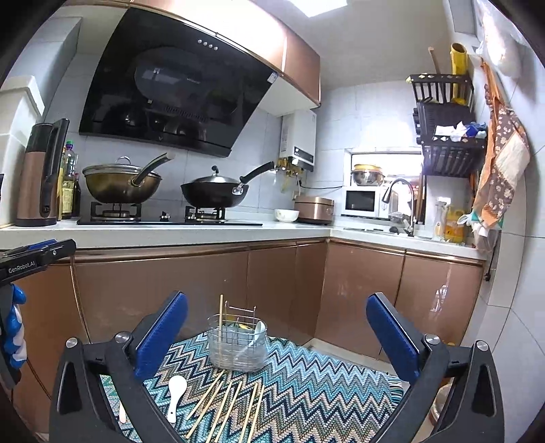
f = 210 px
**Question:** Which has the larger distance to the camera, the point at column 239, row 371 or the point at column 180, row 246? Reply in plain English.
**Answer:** Farther: the point at column 180, row 246

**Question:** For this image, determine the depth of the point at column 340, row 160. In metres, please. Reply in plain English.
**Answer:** I'd estimate 1.722 m.

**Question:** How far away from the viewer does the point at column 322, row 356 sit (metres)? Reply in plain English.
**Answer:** 0.536 m, roughly.

